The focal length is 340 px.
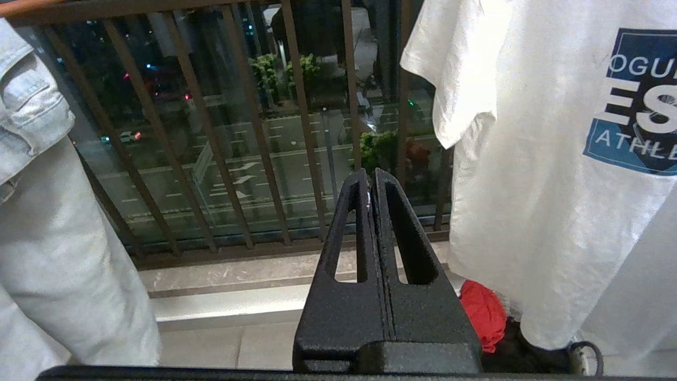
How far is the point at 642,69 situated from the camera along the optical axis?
1.126ft

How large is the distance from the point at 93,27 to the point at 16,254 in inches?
21.08

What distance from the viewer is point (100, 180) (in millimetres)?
1052

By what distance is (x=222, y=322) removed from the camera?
1315 mm

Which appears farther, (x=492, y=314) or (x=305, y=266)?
(x=305, y=266)

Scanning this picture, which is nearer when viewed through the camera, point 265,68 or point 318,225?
point 265,68

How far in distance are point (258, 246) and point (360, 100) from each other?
2.043 feet

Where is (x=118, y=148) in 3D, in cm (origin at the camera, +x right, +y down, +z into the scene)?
(-62.1, -13.2, 97.3)

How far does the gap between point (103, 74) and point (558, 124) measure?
974 mm

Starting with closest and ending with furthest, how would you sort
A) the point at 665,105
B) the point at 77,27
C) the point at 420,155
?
the point at 665,105 → the point at 77,27 → the point at 420,155

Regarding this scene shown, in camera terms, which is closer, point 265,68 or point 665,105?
point 665,105

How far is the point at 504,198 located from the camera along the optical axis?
53.6cm

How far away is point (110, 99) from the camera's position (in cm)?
88.6

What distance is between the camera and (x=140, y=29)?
776 millimetres

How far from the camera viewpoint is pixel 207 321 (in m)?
1.313

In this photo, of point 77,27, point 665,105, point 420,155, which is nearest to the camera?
point 665,105

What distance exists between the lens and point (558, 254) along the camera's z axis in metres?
0.488

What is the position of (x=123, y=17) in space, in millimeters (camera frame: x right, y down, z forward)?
(-470, -390, 751)

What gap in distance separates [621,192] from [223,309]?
1229mm

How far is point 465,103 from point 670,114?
0.199m

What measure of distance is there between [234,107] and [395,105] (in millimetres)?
431

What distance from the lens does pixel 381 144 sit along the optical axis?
1.008m

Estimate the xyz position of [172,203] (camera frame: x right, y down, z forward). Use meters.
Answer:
(-0.532, 0.030, 1.110)
